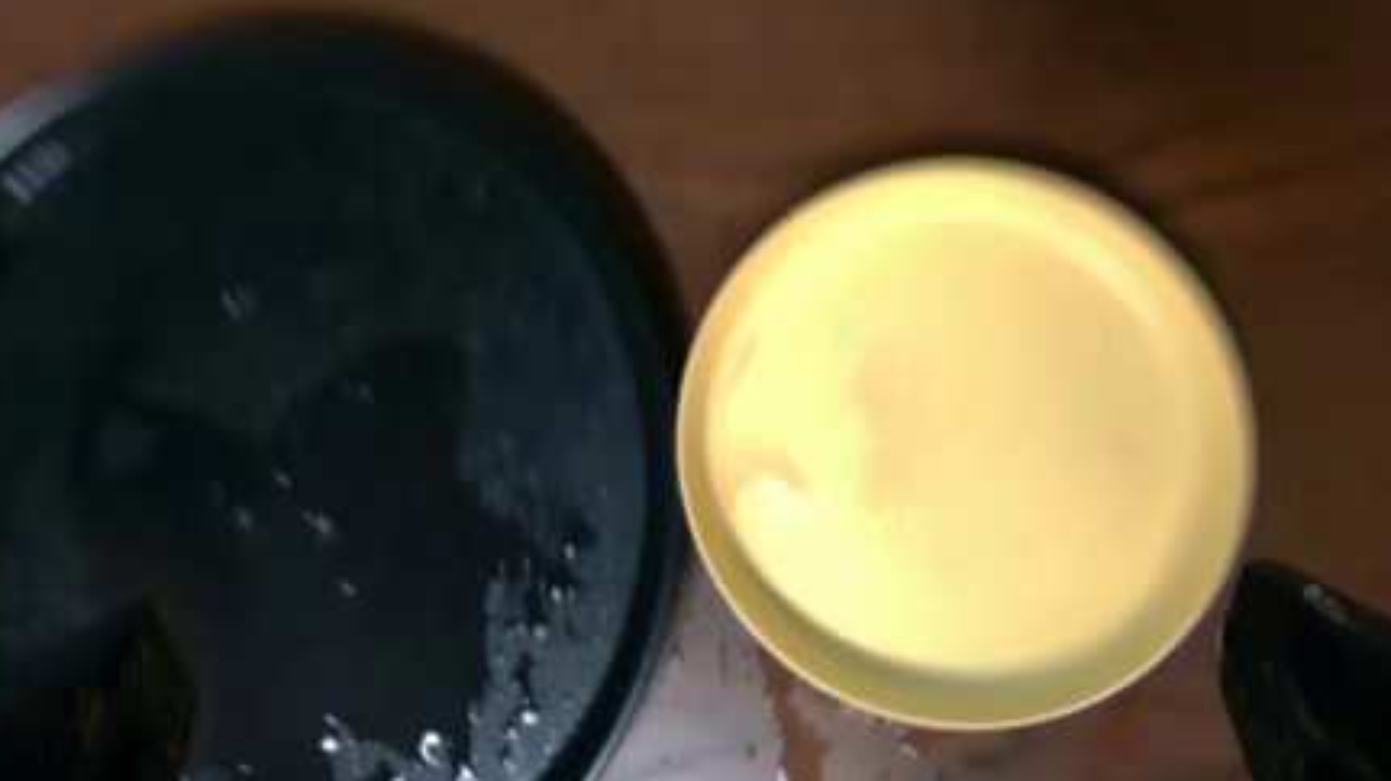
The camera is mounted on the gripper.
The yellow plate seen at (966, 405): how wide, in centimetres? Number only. 19.1
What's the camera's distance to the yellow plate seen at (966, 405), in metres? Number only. 0.373
